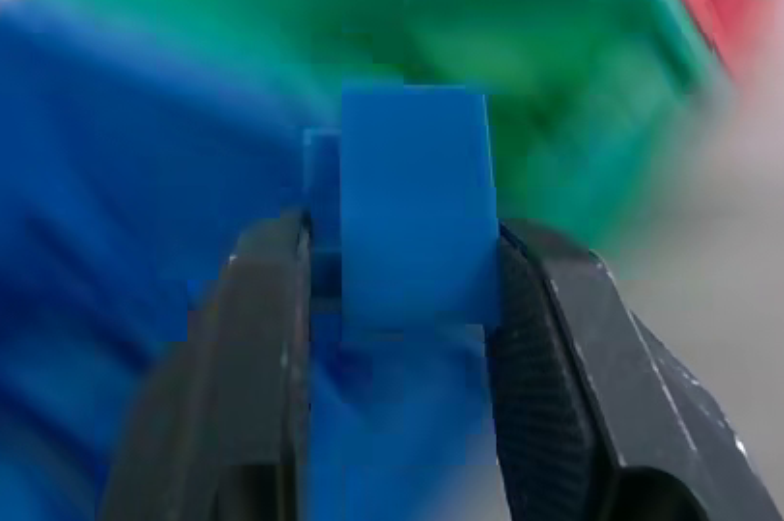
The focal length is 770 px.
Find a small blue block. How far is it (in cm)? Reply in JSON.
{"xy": [416, 168], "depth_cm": 8.8}
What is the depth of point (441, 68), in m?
0.276
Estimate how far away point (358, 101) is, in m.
0.091
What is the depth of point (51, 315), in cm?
22.2
